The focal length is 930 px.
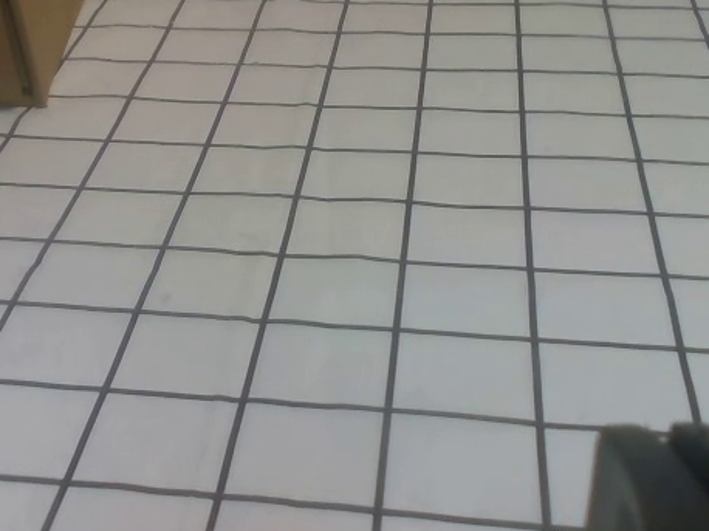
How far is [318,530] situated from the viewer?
10.41 inches

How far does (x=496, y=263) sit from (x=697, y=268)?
0.072 meters

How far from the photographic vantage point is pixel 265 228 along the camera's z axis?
378 mm

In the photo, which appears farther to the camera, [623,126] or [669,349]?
[623,126]

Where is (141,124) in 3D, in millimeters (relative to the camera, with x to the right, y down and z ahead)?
(-101, -67, 445)

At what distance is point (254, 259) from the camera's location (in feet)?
1.190

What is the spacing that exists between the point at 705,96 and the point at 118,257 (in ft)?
0.926

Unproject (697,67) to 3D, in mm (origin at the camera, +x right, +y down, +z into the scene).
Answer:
(167, -97, 478)

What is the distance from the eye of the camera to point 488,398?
0.304 m

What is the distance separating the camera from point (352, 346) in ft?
1.062

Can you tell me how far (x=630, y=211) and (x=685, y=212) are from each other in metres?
0.021

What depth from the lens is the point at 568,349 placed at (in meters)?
0.322

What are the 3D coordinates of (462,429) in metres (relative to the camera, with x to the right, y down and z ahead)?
(0.034, 0.052, 0.294)

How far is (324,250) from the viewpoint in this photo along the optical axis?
367 millimetres

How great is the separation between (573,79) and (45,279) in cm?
27.0

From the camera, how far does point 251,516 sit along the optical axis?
0.879ft

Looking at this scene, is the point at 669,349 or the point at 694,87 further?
the point at 694,87

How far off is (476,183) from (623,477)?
0.306 meters

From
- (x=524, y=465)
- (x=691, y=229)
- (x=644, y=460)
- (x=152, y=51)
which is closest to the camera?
(x=644, y=460)

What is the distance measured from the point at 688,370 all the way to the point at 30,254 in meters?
0.246

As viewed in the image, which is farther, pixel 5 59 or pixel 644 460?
pixel 5 59

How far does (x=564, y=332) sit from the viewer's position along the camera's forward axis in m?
0.329

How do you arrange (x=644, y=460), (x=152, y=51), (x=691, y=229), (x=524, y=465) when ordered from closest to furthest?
1. (x=644, y=460)
2. (x=524, y=465)
3. (x=691, y=229)
4. (x=152, y=51)
